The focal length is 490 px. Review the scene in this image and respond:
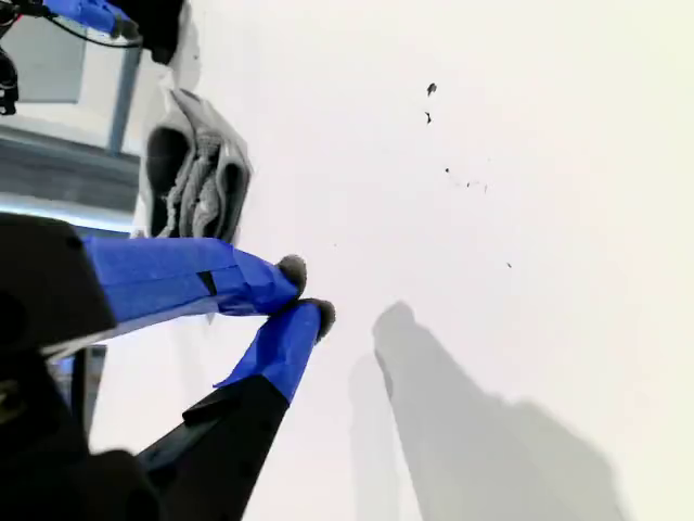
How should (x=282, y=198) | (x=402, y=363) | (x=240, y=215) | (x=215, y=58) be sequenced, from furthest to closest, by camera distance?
(x=215, y=58) > (x=240, y=215) > (x=282, y=198) > (x=402, y=363)

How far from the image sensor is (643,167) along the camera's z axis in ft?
0.29

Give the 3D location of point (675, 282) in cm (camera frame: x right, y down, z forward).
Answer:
(5.5, 0.4, 8.3)

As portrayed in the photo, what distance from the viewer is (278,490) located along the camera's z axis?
198 mm

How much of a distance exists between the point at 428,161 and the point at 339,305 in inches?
2.41

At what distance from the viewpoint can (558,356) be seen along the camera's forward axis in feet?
0.33

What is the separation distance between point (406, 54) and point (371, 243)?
62 millimetres

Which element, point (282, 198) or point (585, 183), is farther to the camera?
point (282, 198)

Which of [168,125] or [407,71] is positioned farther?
[168,125]

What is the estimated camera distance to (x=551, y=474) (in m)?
0.10

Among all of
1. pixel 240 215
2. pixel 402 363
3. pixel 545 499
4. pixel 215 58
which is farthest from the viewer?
pixel 215 58

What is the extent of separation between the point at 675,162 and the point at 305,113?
16.4 cm

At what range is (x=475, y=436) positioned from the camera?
0.12 meters

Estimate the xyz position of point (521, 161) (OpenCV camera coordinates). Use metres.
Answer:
(0.040, -0.023, 0.114)

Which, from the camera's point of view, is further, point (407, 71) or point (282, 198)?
point (282, 198)

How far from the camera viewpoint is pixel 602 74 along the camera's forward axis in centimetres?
9.9

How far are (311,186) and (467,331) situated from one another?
0.355 ft

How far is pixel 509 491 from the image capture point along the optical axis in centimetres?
10.6

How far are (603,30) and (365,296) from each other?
97mm

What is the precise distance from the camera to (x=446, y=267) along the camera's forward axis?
131mm

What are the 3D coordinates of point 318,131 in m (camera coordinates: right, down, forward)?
(-0.014, -0.054, 0.208)

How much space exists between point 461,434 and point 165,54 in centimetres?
59.4

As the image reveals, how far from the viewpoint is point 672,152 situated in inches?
3.37
